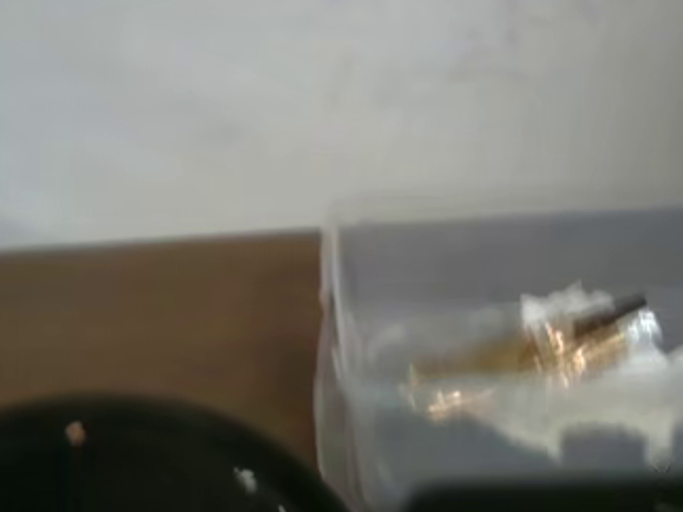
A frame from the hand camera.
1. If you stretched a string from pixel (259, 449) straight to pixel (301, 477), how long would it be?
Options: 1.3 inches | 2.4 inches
1.3 inches
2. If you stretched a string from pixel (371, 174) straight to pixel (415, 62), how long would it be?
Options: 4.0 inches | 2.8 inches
4.0 inches
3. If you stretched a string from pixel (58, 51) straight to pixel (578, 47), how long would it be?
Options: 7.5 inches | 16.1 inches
16.1 inches
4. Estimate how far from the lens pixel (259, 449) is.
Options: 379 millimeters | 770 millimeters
379 millimeters
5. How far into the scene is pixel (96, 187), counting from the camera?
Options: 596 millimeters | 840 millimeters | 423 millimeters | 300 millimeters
596 millimeters
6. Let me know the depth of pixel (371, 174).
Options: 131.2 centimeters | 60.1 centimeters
60.1 centimeters
